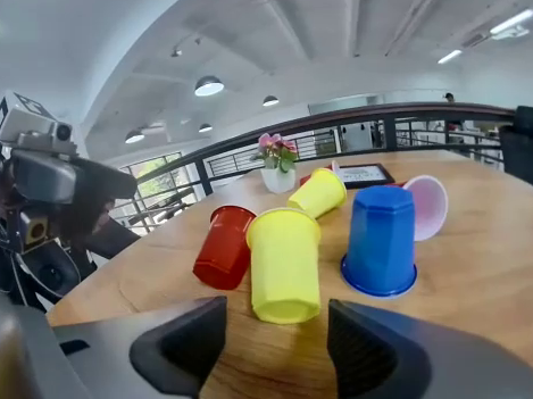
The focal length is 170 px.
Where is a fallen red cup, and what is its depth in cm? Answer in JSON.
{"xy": [225, 247], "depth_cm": 16.5}
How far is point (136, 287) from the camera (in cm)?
19.9
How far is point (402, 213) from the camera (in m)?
0.105
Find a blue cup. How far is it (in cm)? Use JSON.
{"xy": [380, 239], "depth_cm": 11.7}
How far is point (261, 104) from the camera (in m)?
5.117
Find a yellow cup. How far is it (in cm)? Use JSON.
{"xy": [286, 264], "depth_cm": 11.8}
